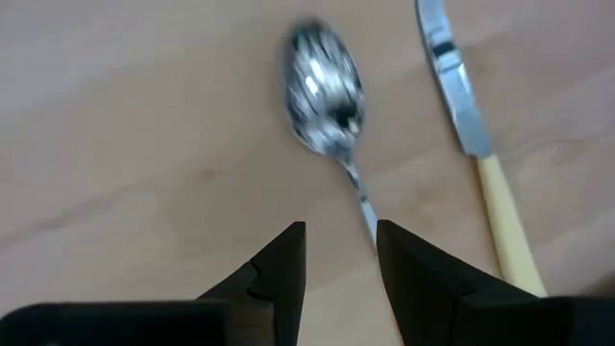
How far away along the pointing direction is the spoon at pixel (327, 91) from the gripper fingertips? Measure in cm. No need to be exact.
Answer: Around 5 centimetres to go.
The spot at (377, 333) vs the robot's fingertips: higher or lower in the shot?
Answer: The spot at (377, 333) is lower in the shot.
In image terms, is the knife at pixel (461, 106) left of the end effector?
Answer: no
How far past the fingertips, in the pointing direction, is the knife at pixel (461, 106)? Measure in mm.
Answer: About 91 millimetres.
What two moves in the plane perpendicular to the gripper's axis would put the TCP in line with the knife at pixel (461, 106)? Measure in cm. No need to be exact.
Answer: You'd move 8 centimetres right and 3 centimetres up.
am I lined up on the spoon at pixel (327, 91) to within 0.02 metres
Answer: no
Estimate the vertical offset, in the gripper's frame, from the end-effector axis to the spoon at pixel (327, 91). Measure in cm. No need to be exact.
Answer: Go 4 centimetres up.
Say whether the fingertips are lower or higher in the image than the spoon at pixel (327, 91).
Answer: The fingertips are lower in the image.
